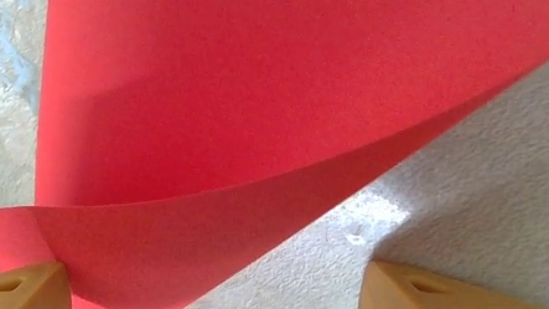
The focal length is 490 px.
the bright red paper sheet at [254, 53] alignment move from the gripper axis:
right 0.6 centimetres, up 4.3 centimetres
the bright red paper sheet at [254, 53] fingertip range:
4.5 centimetres
